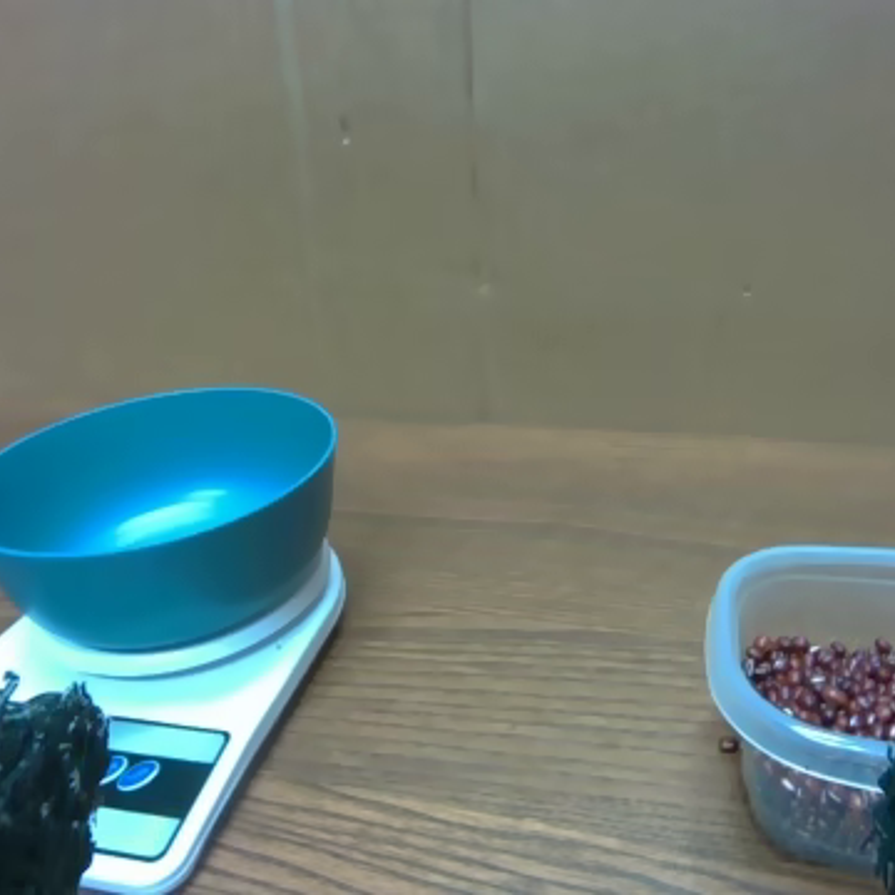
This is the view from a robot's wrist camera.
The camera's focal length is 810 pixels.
What is the depth gap between the gripper fingertips and the white scale located at (x=195, y=699), along the approach direction only? 19.2 cm
What forward distance along the gripper's pointing direction separates the fingertips from the blue bowl located at (x=145, y=518)? 30.9 cm
Tell me which way, left or right, the TCP should go for the blue bowl located at (x=145, y=518). left
How much do the fingers need to go left or right to get in line with the white scale located at (x=195, y=699)? 13.2 cm to the left
